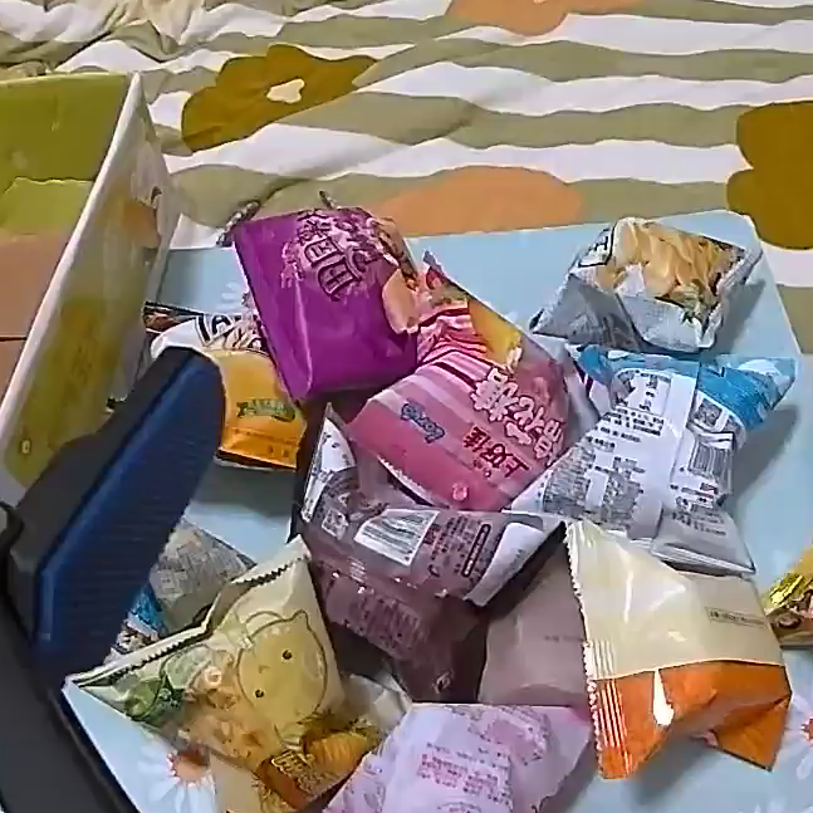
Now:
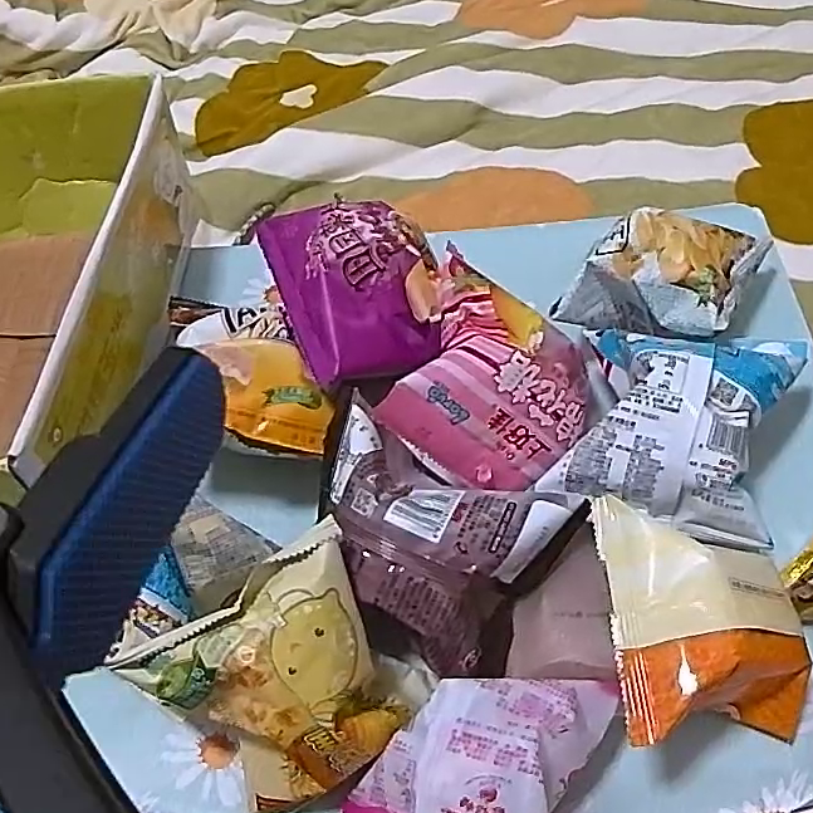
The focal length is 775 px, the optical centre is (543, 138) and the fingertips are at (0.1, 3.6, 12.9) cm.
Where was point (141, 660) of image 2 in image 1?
[109, 677]
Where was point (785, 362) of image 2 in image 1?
[772, 380]
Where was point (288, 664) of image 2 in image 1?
[256, 686]
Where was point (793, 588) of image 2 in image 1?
[774, 614]
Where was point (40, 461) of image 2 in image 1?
[15, 471]
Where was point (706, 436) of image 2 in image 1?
[688, 459]
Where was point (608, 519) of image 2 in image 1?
[584, 545]
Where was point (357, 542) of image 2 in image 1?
[327, 562]
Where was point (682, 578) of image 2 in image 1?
[659, 607]
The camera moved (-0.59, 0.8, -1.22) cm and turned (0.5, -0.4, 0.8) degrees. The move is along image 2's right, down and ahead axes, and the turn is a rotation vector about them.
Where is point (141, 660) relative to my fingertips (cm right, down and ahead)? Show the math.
In image 1: (109, 677)
Lens distortion: too large to triangulate
Depth ≈ 21.6 cm
Right of the camera ≈ -15.4 cm
Down from the camera ≈ 20.0 cm
From the fingertips = (right, down, depth) - fingertips = (-15.4, 20.0, 21.6) - (0.1, 3.6, 12.9) = (-15.5, 16.4, 8.7) cm
Between the fingers? no
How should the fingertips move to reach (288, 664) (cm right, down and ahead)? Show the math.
In image 1: (256, 686)
Lens distortion: too large to triangulate
Depth ≈ 22.0 cm
Right of the camera ≈ -9.2 cm
Down from the camera ≈ 18.9 cm
From the fingertips = (right, down, depth) - fingertips = (-9.2, 18.9, 22.0) - (0.1, 3.6, 12.9) = (-9.3, 15.3, 9.1) cm
Between the fingers? no
